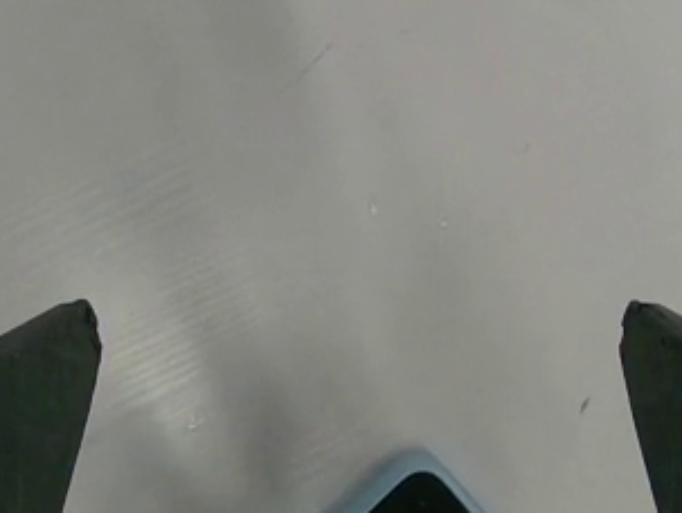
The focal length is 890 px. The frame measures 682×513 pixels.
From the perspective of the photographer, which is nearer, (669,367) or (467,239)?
(669,367)

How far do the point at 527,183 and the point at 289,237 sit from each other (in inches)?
3.88

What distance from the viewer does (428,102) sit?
333 mm

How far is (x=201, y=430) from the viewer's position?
32.9 cm

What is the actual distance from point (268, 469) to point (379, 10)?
0.579 ft

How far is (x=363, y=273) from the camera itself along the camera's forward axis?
13.24 inches

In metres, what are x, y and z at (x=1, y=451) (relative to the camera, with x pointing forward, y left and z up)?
(0.114, 0.043, -0.025)

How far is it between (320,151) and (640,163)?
0.449 ft

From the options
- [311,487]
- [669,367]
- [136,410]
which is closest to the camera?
[669,367]

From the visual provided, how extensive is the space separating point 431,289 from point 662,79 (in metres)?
0.13

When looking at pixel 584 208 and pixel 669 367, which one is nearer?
pixel 669 367

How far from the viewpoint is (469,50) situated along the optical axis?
1.094 feet

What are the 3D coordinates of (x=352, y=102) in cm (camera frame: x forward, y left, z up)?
(32.4, -0.4, 5.7)

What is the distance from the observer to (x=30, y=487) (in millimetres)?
123

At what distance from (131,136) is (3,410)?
7.98 inches

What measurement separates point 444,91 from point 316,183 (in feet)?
0.20

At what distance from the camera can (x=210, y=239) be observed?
0.32 m

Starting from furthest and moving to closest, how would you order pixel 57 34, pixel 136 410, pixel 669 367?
pixel 136 410, pixel 57 34, pixel 669 367

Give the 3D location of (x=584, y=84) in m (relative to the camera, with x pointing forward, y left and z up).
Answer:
(0.349, -0.098, 0.069)

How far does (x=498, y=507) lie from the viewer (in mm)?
369

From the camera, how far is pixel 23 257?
30.2cm

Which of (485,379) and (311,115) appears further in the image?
(485,379)

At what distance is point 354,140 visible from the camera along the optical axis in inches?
12.87
